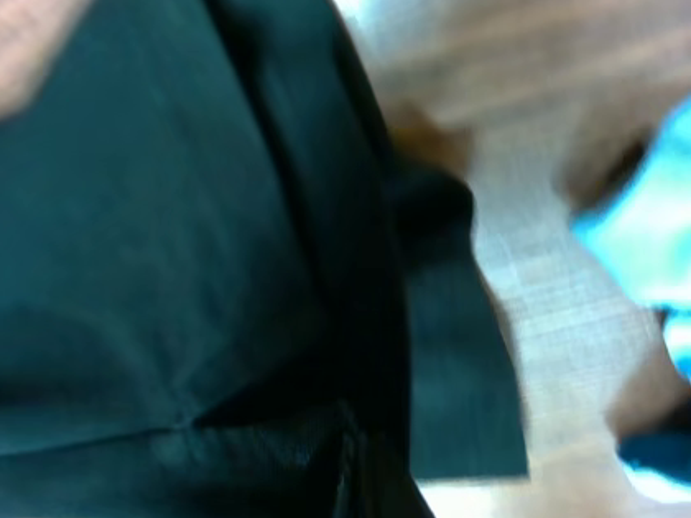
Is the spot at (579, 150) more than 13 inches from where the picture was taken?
no

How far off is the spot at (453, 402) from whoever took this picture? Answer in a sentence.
From where the picture was taken, the spot at (453, 402) is about 7.4 inches away.

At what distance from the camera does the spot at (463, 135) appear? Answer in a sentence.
The scene depth at the spot at (463, 135) is 5.9 inches.

